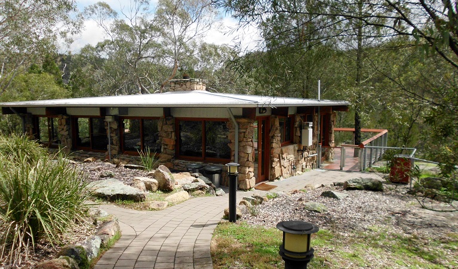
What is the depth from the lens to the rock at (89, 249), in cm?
366.0
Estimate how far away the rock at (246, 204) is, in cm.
593.6
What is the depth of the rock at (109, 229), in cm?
417.8
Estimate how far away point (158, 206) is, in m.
5.762
